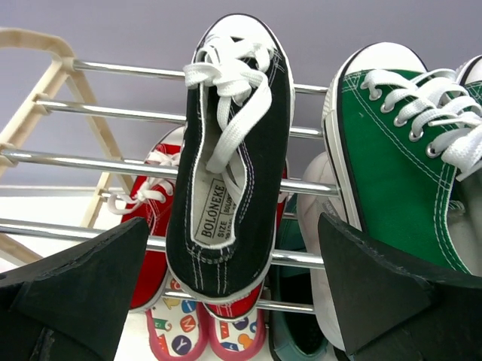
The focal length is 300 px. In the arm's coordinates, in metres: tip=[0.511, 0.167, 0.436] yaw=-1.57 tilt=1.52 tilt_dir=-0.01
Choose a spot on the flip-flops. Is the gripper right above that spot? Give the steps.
Flip-flops: at (177, 335)
Spot straight below the gripper: (232, 221)
Offset right in the image ≈ -0.072 m
Offset up in the image ≈ 0.005 m, ignoring height (the point only appears below the landing spot because of the viewpoint)
Image right, in the arm's axes = (cos(yaw), sin(yaw)) = (cos(-1.57), sin(-1.57)) = (0.001, -1.000)
Image up, in the arm's axes = (-sin(yaw), cos(yaw)) = (1.000, 0.001)
Move = offset right × image right + offset up × image up = -0.072 × (0.001, -1.000) + 0.005 × (1.000, 0.001) = (0.005, 0.072) m
New position = tip + move = (0.511, 0.167) + (0.005, 0.072) = (0.516, 0.239) m
Distance to move = √(0.005² + 0.072²) = 0.072 m
Lined up (within 0.02 m)? 0.072 ≥ 0.02, so no
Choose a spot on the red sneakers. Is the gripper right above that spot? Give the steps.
Red sneakers: at (153, 267)
Spot straight below the gripper: (232, 221)
Offset right in the image ≈ -0.076 m
Offset up in the image ≈ 0.037 m, ignoring height (the point only appears below the landing spot because of the viewpoint)
Image right, in the arm's axes = (cos(yaw), sin(yaw)) = (cos(-1.57), sin(-1.57)) = (0.001, -1.000)
Image up, in the arm's axes = (-sin(yaw), cos(yaw)) = (1.000, 0.001)
Move = offset right × image right + offset up × image up = -0.076 × (0.001, -1.000) + 0.037 × (1.000, 0.001) = (0.037, 0.076) m
New position = tip + move = (0.511, 0.167) + (0.037, 0.076) = (0.548, 0.243) m
Distance to move = √(0.037² + 0.076²) = 0.085 m
Lined up (within 0.02 m)? 0.085 ≥ 0.02, so no
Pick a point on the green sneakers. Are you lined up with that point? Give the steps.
Green sneakers: at (384, 165)
Spot straight below the gripper: (232, 221)
Offset right in the image ≈ 0.095 m
Offset up in the image ≈ 0.045 m
Image right, in the arm's axes = (cos(yaw), sin(yaw)) = (cos(-1.57), sin(-1.57)) = (0.001, -1.000)
Image up, in the arm's axes = (-sin(yaw), cos(yaw)) = (1.000, 0.001)
Move = offset right × image right + offset up × image up = 0.095 × (0.001, -1.000) + 0.045 × (1.000, 0.001) = (0.045, -0.095) m
New position = tip + move = (0.511, 0.167) + (0.045, -0.095) = (0.556, 0.072) m
Distance to move = √(0.045² + (-0.095)²) = 0.105 m
Lined up (within 0.02 m)? 0.105 ≥ 0.02, so no
